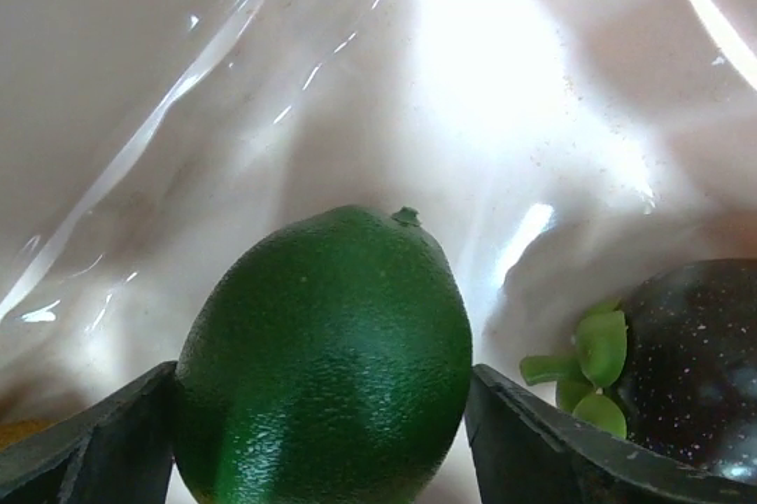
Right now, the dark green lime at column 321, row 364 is 0.042 meters from the gripper tips.
